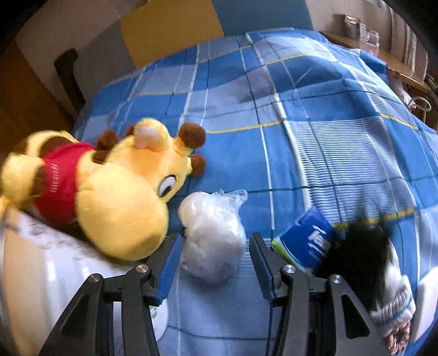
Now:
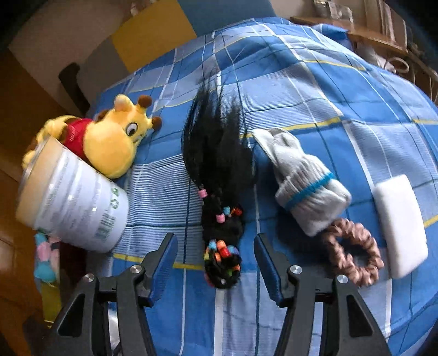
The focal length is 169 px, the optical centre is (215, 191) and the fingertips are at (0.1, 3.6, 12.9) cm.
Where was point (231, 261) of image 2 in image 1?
out of view
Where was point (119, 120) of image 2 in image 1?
[145, 170]
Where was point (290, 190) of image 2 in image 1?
[388, 315]
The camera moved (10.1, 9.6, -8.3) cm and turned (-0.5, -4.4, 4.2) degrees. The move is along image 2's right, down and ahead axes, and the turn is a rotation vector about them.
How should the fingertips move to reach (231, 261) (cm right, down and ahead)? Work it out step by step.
Same point in image 1: out of view, so can't triangulate
Estimated depth: about 12.1 cm
Right of the camera: about 1.2 cm
Down from the camera: about 5.4 cm
Offset = (right, down, depth) - fingertips = (1.2, 5.4, 12.1) - (0.1, 3.6, 12.9) = (1.1, 1.8, -0.8) cm
Between the fingers? maybe
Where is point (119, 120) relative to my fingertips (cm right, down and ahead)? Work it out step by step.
Same point in image 1: (145, 170)
Lens distortion: too large to triangulate
Estimated depth: about 21.4 cm
Right of the camera: about -14.9 cm
Down from the camera: about -11.0 cm
Offset = (right, down, depth) - fingertips = (-14.9, -11.0, 21.4) - (0.1, 3.6, 12.9) = (-15.0, -14.6, 8.5) cm
Between the fingers? no
